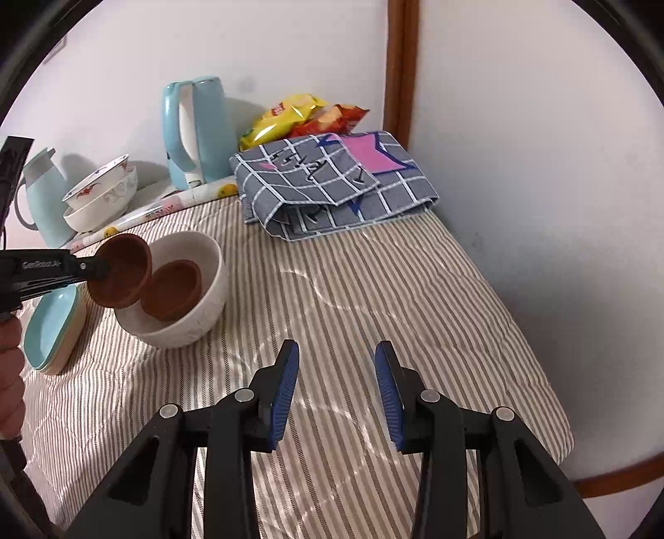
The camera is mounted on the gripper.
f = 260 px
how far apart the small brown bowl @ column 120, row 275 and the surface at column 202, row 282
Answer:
It comes to 8.4cm.
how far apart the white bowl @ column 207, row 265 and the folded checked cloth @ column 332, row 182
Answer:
It comes to 20.2cm.
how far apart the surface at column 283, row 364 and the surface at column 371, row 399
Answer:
It comes to 12.2cm.
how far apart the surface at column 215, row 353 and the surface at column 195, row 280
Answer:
It comes to 7.1cm.
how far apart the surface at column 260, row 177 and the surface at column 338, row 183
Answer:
It comes to 10.8cm.
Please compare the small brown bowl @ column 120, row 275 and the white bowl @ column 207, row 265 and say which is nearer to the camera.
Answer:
The small brown bowl, by the look of it.
